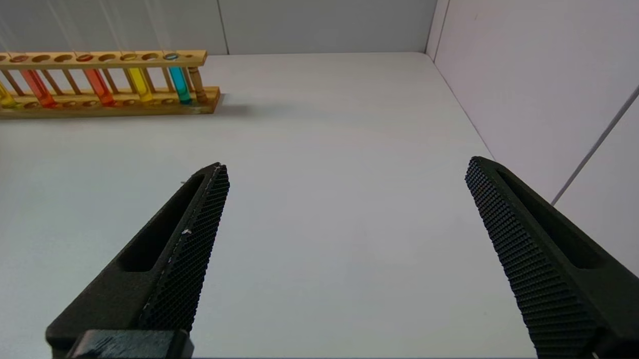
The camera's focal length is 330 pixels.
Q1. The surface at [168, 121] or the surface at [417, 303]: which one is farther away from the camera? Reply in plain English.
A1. Of the pair the surface at [168, 121] and the surface at [417, 303], the one farther out is the surface at [168, 121].

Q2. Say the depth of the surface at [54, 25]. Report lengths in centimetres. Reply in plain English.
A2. The estimated depth of the surface at [54, 25] from the camera is 64 cm.

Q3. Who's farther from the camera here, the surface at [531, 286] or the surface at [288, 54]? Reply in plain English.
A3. From the camera's viewpoint, the farther of the surface at [531, 286] and the surface at [288, 54] is the surface at [288, 54].

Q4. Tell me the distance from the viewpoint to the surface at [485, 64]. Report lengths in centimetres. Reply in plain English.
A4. The depth of the surface at [485, 64] is 48 cm.

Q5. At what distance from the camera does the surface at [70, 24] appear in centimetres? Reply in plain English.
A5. The distance from the camera to the surface at [70, 24] is 64 cm.

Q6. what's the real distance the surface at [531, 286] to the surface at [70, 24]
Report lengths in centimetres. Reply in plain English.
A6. The distance of the surface at [531, 286] from the surface at [70, 24] is about 84 cm.

